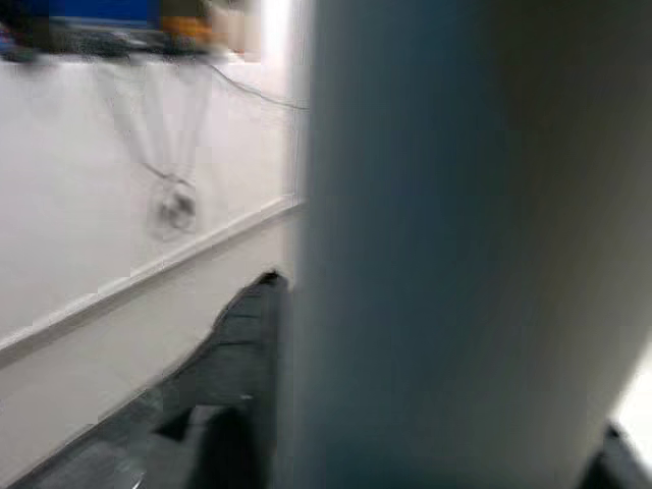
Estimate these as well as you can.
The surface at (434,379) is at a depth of 6 cm.
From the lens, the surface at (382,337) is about 6 cm away.
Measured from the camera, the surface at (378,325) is 6 cm away.
